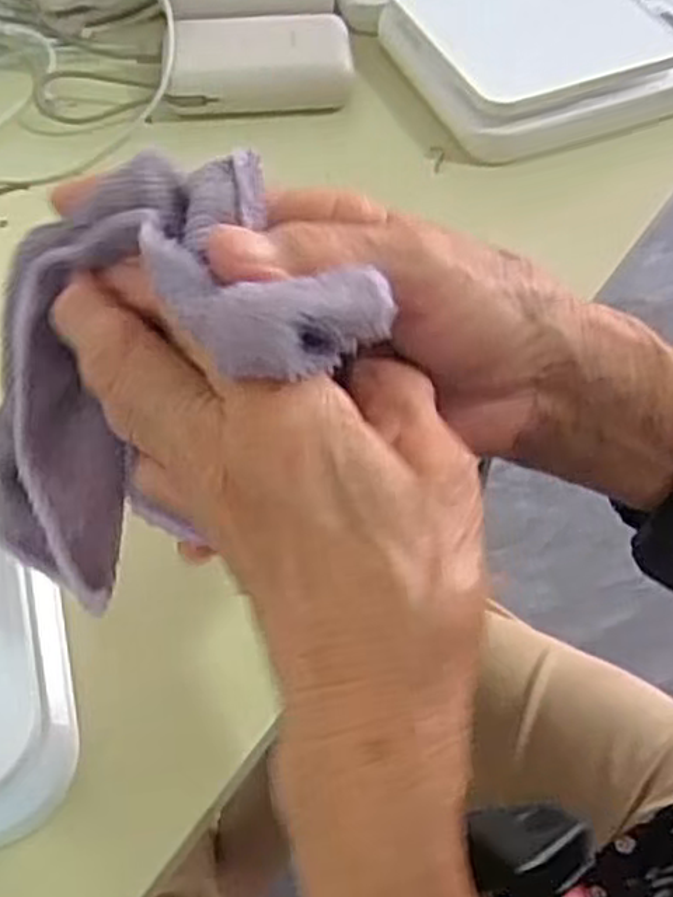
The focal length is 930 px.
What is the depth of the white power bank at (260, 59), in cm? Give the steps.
Edges: (170, 72), (354, 65)
Real size ≈ 10.1 cm
Size in the image = √((354 - 170)² + (72 - 65)²) = 184 px
Depth = focal length × real size / size in the image = 930 × 10.1 / 184 = 51.0 cm
